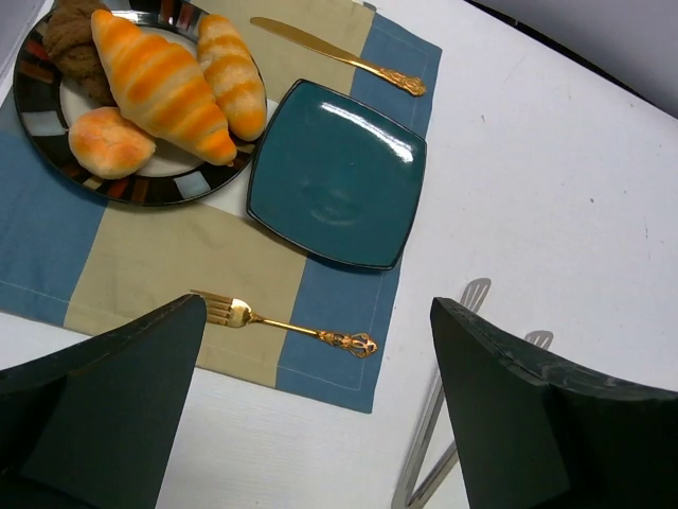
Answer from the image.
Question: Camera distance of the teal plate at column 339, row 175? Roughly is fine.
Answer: The depth at the teal plate at column 339, row 175 is 453 millimeters.

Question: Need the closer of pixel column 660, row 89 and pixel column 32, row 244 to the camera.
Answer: Pixel column 660, row 89 and pixel column 32, row 244 differ in depth, and the closer of them is pixel column 32, row 244.

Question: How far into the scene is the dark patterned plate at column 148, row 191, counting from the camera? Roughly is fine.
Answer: The depth at the dark patterned plate at column 148, row 191 is 387 millimeters.

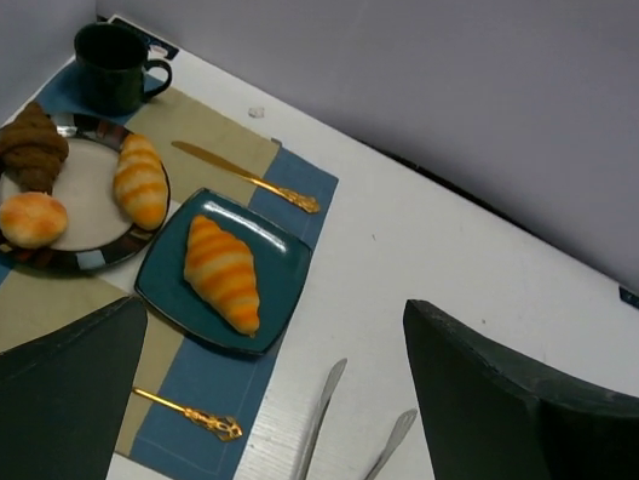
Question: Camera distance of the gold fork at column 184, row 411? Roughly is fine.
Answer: The depth at the gold fork at column 184, row 411 is 490 millimeters.

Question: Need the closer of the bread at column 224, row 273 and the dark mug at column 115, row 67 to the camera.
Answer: The bread at column 224, row 273 and the dark mug at column 115, row 67 differ in depth, and the closer of them is the bread.

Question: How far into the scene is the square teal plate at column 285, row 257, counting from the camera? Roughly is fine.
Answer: The depth at the square teal plate at column 285, row 257 is 610 millimeters.

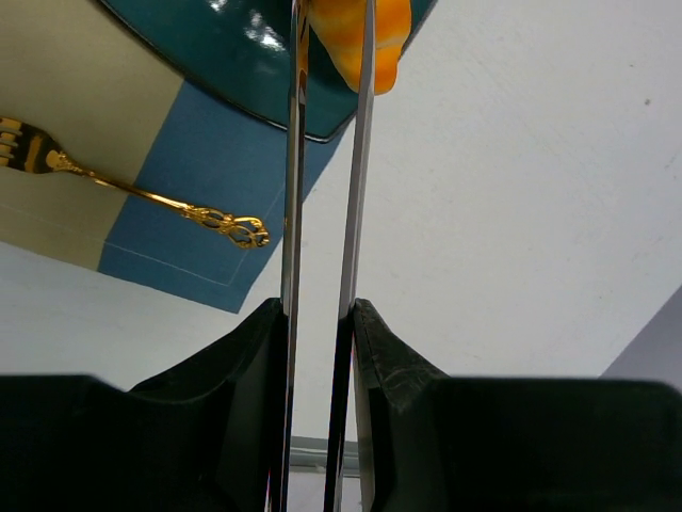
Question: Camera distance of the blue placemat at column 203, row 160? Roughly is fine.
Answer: The depth at the blue placemat at column 203, row 160 is 267 millimeters.

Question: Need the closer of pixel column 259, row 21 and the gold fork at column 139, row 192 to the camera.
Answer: Pixel column 259, row 21 and the gold fork at column 139, row 192 differ in depth, and the closer of them is pixel column 259, row 21.

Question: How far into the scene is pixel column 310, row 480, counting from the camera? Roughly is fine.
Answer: The depth at pixel column 310, row 480 is 499 millimeters.

